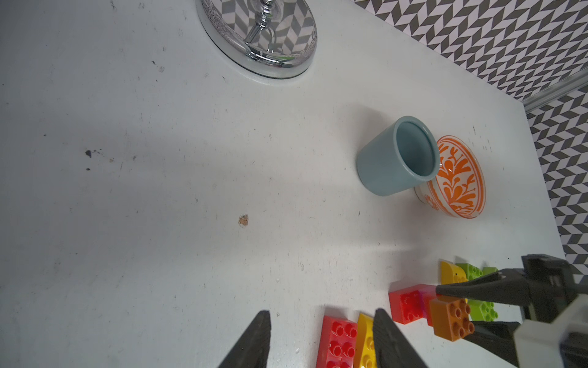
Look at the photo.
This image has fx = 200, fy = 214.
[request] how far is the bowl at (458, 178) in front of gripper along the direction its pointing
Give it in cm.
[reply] 25.2 centimeters
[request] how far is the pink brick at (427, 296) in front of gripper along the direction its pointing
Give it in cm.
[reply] 11.2 centimeters
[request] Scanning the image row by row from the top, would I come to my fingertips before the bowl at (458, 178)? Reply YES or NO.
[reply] NO
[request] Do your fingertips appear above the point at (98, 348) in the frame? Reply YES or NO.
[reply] YES
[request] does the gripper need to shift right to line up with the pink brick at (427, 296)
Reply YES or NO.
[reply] YES
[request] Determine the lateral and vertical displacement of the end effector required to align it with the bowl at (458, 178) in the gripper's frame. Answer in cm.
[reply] 23.7 centimeters to the right, then 3.6 centimeters down
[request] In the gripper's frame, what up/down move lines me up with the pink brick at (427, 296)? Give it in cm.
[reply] 12.5 centimeters down
